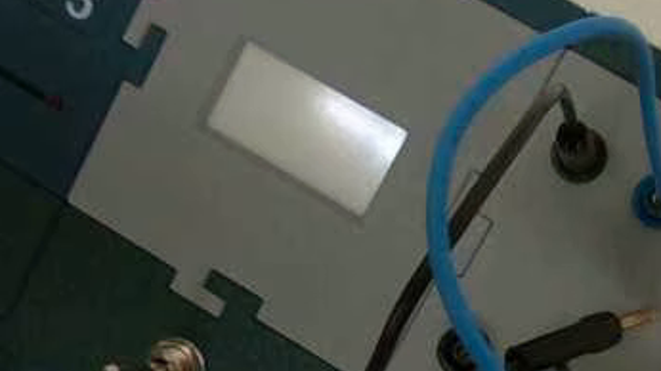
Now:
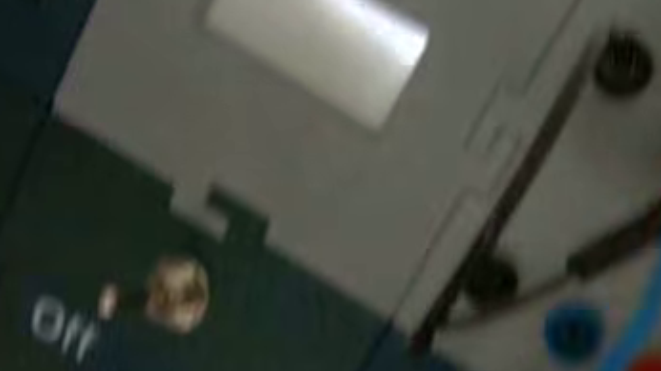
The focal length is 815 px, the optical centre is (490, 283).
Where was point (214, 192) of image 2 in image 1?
[212, 275]
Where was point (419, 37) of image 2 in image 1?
[398, 132]
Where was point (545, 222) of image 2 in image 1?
[514, 296]
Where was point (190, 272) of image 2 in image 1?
[186, 350]
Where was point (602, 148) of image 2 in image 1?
[564, 228]
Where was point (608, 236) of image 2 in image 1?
[572, 307]
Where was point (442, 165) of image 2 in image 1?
[419, 246]
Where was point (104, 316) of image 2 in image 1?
out of view
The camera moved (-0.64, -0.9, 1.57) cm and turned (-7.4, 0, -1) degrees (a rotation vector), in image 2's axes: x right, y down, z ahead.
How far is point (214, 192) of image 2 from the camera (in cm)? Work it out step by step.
In image 1: (212, 275)
Lens distortion: small
Corrected for the turn = (212, 275) rotated by (7.4, 0, 1) degrees = (210, 164)
Disparity in y = 164 − 192 = -28 px
Pixels from centre = 164 − 283 = -119 px
Depth = (focal length × move down − pixels from centre × move ahead) / disparity = (815 × (-0.9) − (-119) × 1.57) / (-28) = (-733.5 − (-186.83)) / (-28) = -546.67 / (-28) = 19.5 cm
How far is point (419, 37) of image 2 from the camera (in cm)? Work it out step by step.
In image 1: (398, 132)
Lens distortion: small
Corrected for the turn = (398, 132) rotated by (7.4, 0, 1) degrees = (399, 18)
Disparity in x = 399 − 419 = -20 px
Pixels from centre = 399 − 490 = -91 px
Depth = (focal length × move right − pixels from centre × move ahead) / disparity = (815 × (-0.64) − (-91) × 1.57) / (-20) = (-521.6 − (-142.87)) / (-20) = -378.73 / (-20) = 18.9 cm
